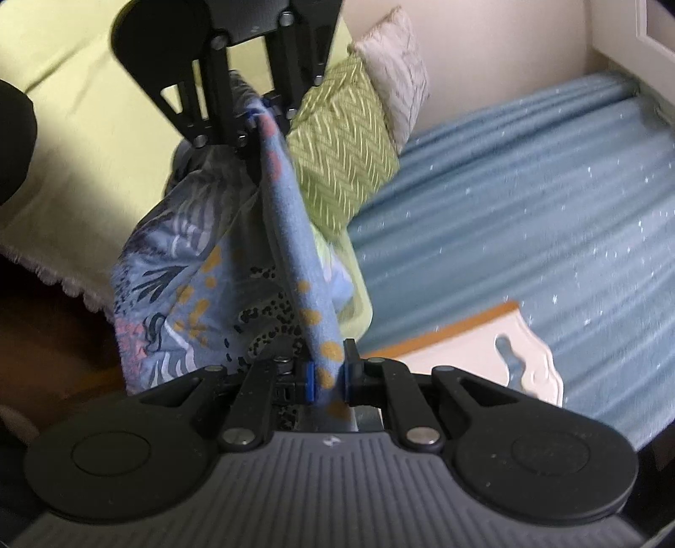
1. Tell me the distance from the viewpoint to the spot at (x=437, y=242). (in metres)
about 1.031 m
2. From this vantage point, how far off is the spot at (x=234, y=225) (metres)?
about 0.146 m
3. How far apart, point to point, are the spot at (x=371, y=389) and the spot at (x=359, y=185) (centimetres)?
about 84.6 cm
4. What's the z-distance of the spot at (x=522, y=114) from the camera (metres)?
about 1.034 m
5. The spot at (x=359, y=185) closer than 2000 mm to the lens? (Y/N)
Y
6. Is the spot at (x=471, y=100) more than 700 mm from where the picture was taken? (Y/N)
Y
